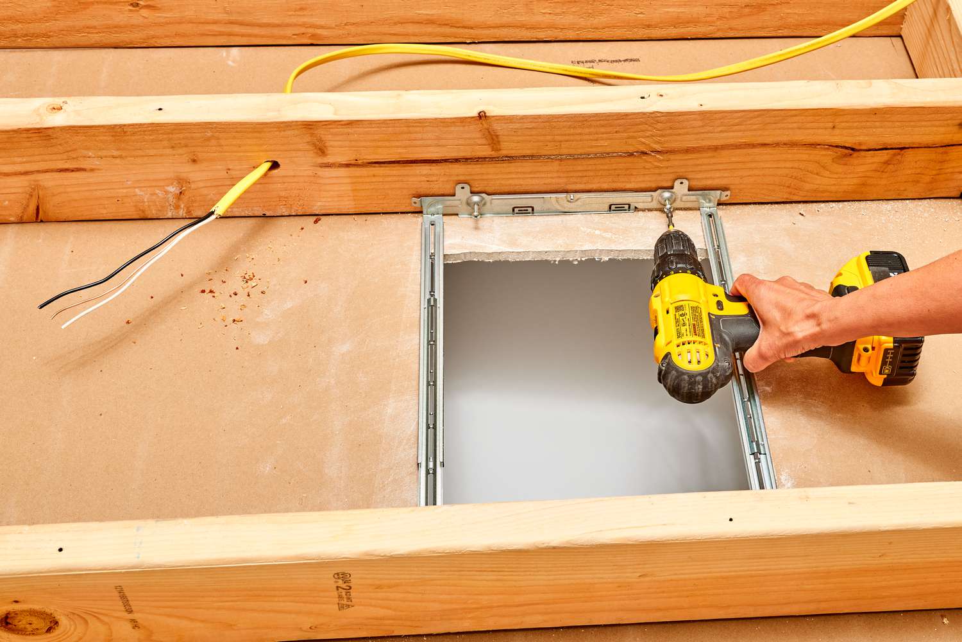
| sensor-to-point <131, 436> distance | 33.7 inches. |
| the white insulated wire located at <142, 271> / the black insulated wire located at <127, 263> distance | 2.0 inches. |
| range the drill battery pack located at <875, 347> to point <172, 255> | 21.7 inches. |
| camera-to-white insulated wire located at <142, 271> distance | 36.8 inches. |
| camera-to-black insulated wire located at <127, 263> distance | 34.8 inches. |
| farthest of the drill battery pack and point <442, 18> | Point <442, 18>. |
| spatial distance point <418, 348> to point <442, 18> | 13.5 inches. |
